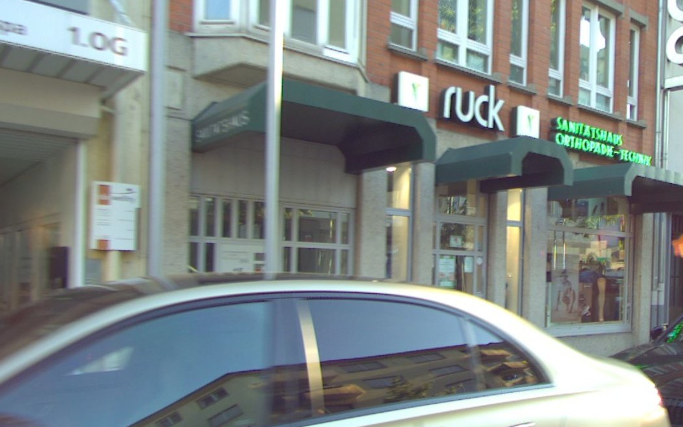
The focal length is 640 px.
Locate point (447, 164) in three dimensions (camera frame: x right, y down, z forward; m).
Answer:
(1.34, -0.59, 8.01)

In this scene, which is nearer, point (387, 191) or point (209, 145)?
point (209, 145)

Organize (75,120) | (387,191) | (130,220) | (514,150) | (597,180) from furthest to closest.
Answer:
1. (597,180)
2. (387,191)
3. (514,150)
4. (130,220)
5. (75,120)

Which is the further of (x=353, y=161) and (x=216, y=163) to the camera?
(x=353, y=161)

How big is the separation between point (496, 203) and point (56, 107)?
216 inches

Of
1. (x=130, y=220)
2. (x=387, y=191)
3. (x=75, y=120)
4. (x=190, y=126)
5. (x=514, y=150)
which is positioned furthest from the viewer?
(x=387, y=191)

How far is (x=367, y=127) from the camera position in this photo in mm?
7185

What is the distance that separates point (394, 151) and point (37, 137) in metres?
3.27

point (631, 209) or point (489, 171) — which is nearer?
point (489, 171)

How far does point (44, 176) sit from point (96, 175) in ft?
5.56

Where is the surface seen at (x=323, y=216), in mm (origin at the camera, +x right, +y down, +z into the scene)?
(-206, 41, 8376)

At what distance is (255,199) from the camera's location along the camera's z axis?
22.9 feet

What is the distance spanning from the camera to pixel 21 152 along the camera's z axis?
22.3 ft

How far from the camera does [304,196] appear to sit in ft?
23.7

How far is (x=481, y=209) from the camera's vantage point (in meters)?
8.77

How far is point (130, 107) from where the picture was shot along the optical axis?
20.5 feet

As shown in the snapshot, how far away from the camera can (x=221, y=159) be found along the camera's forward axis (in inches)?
265

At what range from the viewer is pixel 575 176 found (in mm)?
7600

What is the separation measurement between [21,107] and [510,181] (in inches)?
218

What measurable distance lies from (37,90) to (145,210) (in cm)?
134

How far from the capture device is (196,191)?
6589mm

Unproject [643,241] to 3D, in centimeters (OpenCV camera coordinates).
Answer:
(530, 46, 1076)

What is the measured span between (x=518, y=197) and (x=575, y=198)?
122 centimetres
